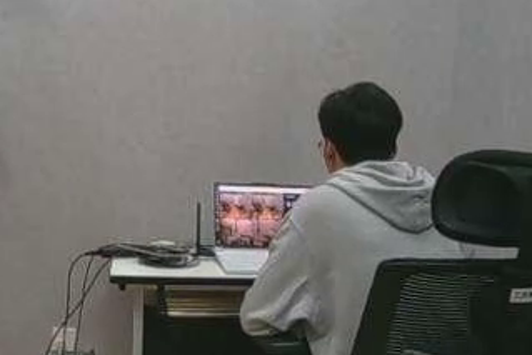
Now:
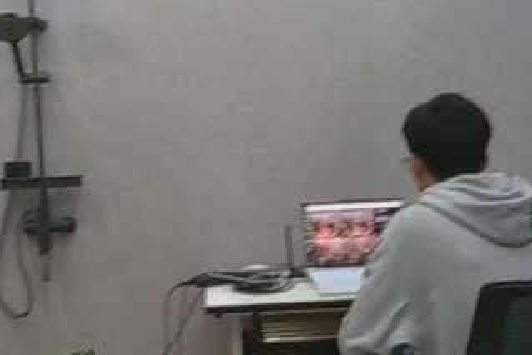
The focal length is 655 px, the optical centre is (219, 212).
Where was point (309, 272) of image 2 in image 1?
[216, 251]
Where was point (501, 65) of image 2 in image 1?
[414, 67]
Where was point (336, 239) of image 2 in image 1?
[245, 220]
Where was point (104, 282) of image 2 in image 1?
[6, 247]
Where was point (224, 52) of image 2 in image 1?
[149, 24]
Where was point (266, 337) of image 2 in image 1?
[169, 311]
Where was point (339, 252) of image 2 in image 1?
[247, 233]
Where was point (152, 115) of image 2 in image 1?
[70, 80]
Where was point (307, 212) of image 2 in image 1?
[219, 192]
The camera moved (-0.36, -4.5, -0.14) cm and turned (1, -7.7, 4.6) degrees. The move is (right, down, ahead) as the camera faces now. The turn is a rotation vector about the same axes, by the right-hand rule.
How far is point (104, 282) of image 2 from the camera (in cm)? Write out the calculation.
Match in image 1: (6, 247)
Lens distortion: small
Without the rotation = (6, 247) rotated by (-1, 7.7, -4.6) degrees = (103, 270)
Shift in y = 270 − 282 = -12 px
Pixels from centre = 270 − 212 = 58 px
Depth = (focal length × move down − pixels from centre × move ahead) ÷ shift = (655 × (-4.5) − 58 × (-0.14)) ÷ (-12) = (-2947.5 − (-8.12)) ÷ (-12) = -2939.38 ÷ (-12) = 244.9 cm
